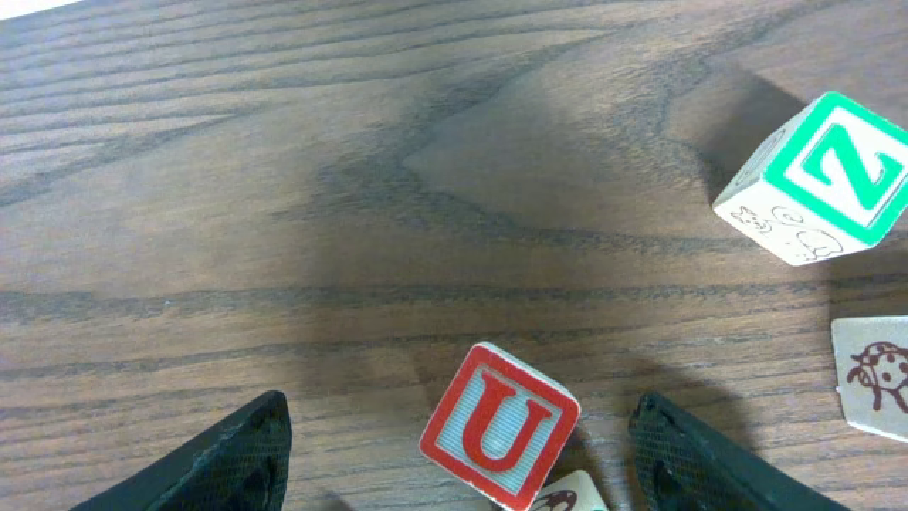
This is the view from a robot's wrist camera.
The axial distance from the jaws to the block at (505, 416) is 0.011 m.
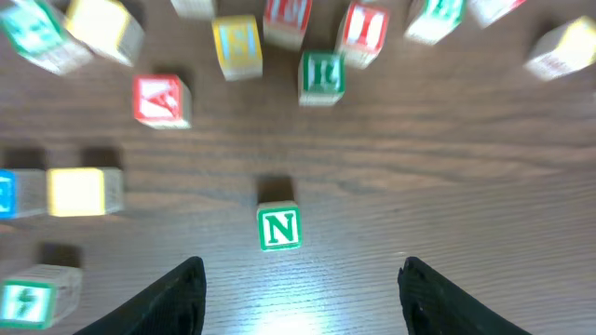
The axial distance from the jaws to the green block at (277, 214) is 0.104 m.
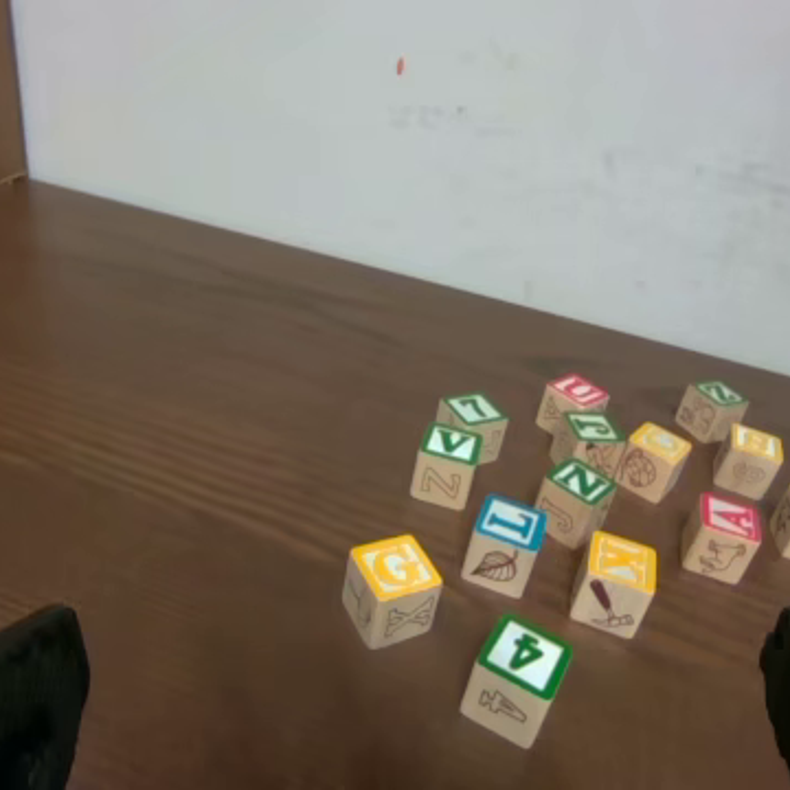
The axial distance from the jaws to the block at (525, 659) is 0.124 m.
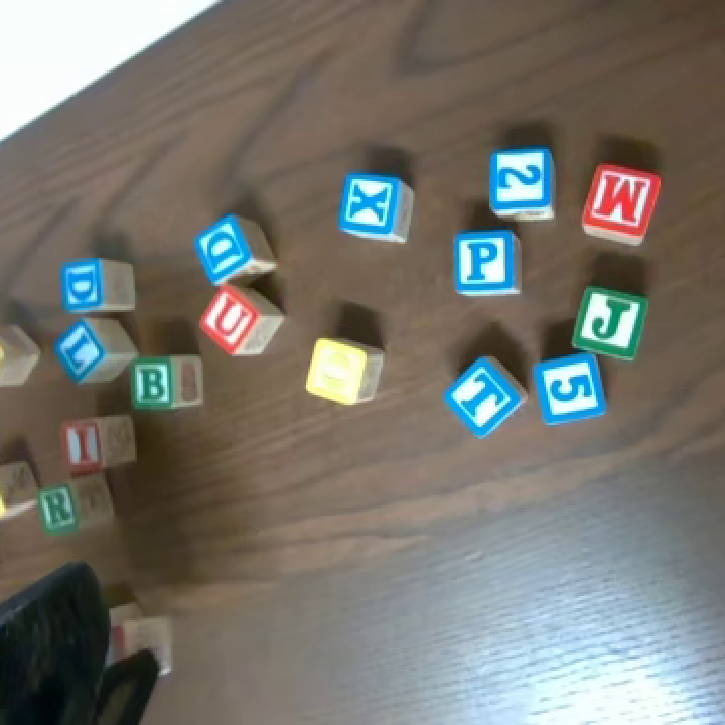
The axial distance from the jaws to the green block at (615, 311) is 0.223 m.
